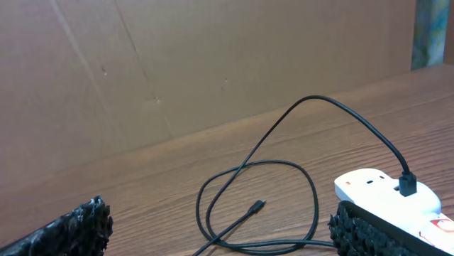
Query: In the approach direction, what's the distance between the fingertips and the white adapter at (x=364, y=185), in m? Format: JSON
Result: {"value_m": 0.159}
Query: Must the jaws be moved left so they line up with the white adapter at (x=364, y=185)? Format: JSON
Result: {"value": false}
